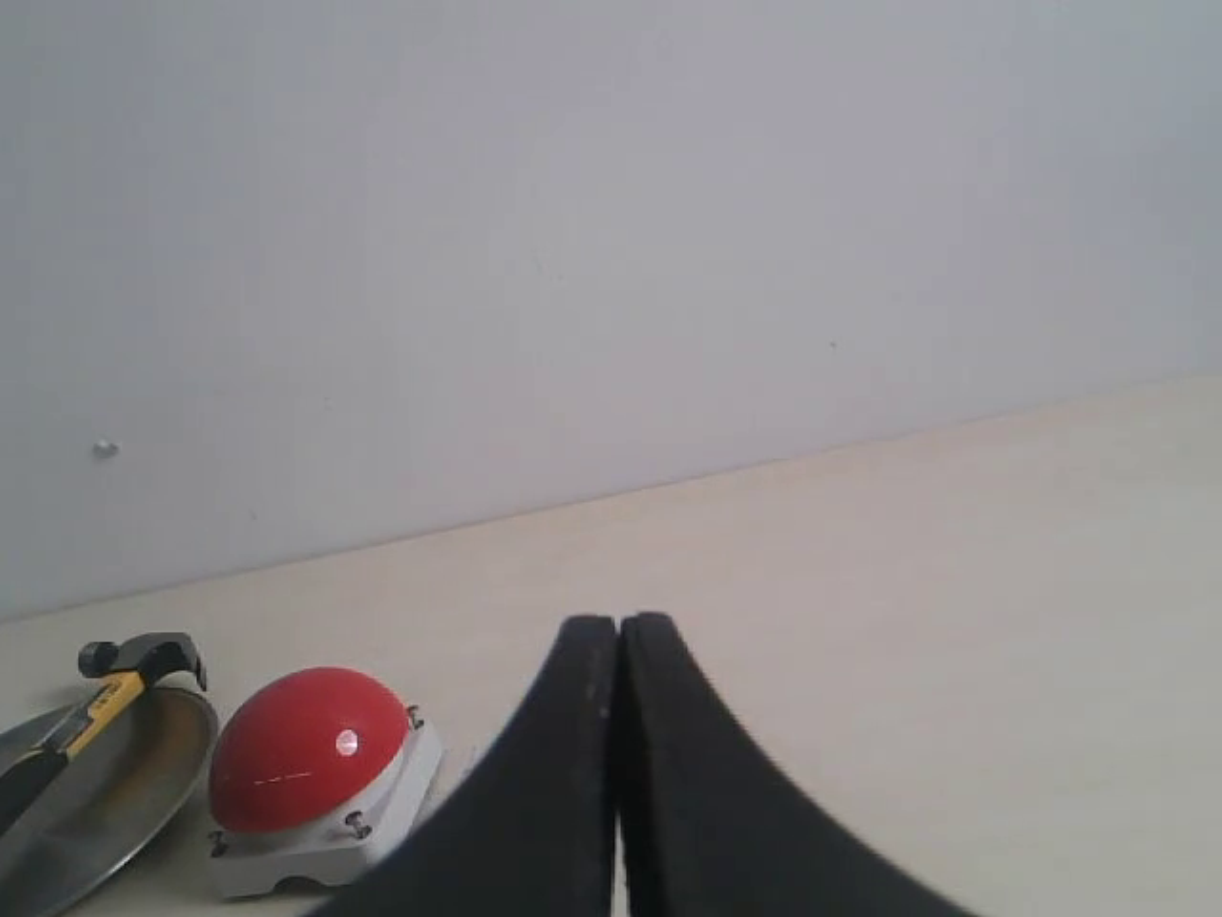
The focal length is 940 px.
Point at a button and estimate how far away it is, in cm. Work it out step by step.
Pixel: (308, 747)
Opposite edges: (206, 786), (437, 775)
Size in pixels = sqrt((437 - 206)**2 + (786 - 775)**2) = 231 px
True size ~ 9.9 cm
Distance from the camera = focal length * true size / size in pixels = 940 * 9.9 / 231 = 40.3 cm
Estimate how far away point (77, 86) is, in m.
0.59
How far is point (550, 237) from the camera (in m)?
0.63
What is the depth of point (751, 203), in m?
0.62
